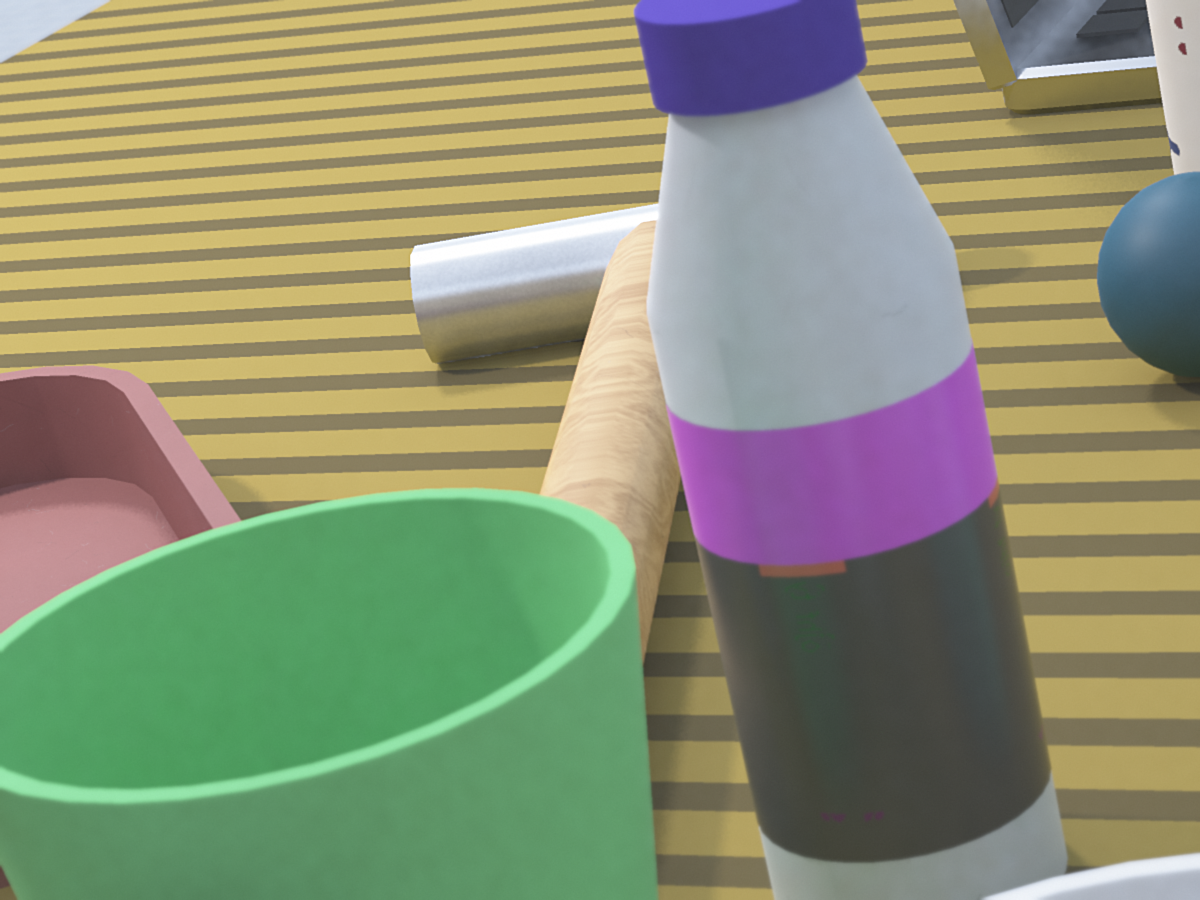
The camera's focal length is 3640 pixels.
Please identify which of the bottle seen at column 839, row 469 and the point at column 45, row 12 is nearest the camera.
the bottle seen at column 839, row 469
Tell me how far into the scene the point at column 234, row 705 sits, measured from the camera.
about 48.1 cm
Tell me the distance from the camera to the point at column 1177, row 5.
about 73.1 cm
